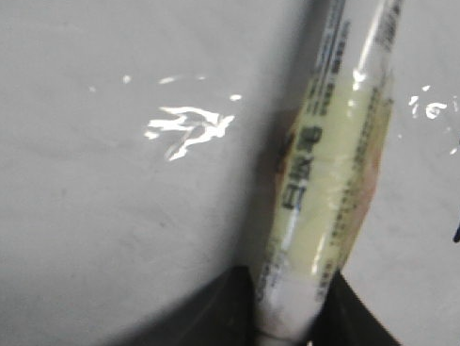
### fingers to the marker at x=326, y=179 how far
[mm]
37 mm.

